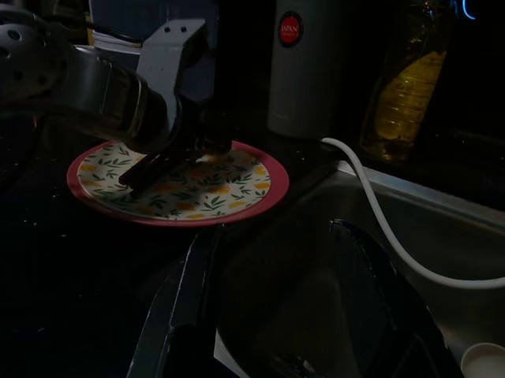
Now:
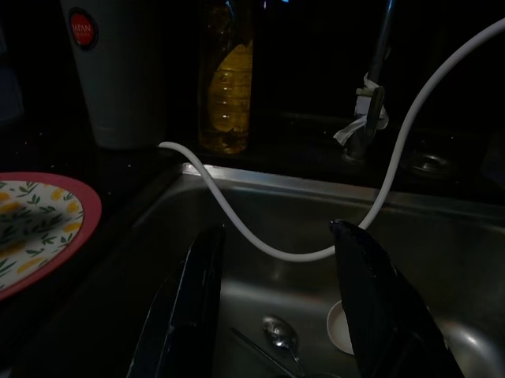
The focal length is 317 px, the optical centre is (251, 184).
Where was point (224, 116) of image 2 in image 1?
[392, 122]
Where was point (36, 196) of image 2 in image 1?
[231, 157]
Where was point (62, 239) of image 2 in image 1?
[257, 193]
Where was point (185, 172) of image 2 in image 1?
[340, 169]
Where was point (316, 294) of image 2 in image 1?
[451, 328]
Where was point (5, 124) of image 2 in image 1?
[200, 102]
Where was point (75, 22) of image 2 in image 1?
[285, 23]
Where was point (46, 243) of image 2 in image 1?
[245, 193]
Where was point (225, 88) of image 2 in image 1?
[400, 96]
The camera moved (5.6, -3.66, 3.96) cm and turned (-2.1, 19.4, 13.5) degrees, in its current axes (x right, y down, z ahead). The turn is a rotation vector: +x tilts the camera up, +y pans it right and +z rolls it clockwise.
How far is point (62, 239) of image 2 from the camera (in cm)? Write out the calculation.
In image 1: (257, 193)
Lens distortion: small
With the camera's turn undone = (257, 193) rotated by (2.1, -19.4, -13.5) degrees = (148, 193)
Disparity in x = 148 - 62 = 86 px
Pixels from centre = 148 - 251 = -103 px
Depth = (focal length * move right - pixels from centre * move ahead) / disparity = (317 * 5.6 - (-103) * 3.96) / 86 = (1775.2 - (-407.88)) / 86 = 2183.08 / 86 = 25.4 cm
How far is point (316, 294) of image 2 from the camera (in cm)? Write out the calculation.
In image 1: (451, 328)
Lens distortion: small
With the camera's turn undone = (451, 328) rotated by (2.1, -19.4, -13.5) degrees = (344, 264)
Disparity in y = 264 - 294 = -30 px
Pixels from centre = 264 - 184 = 80 px
Depth = (focal length * move down - pixels from centre * move ahead) / disparity = (317 * (-3.66) - 80 * 3.96) / (-30) = (-1160.22 - 316.8) / (-30) = -1477.02 / (-30) = 49.2 cm
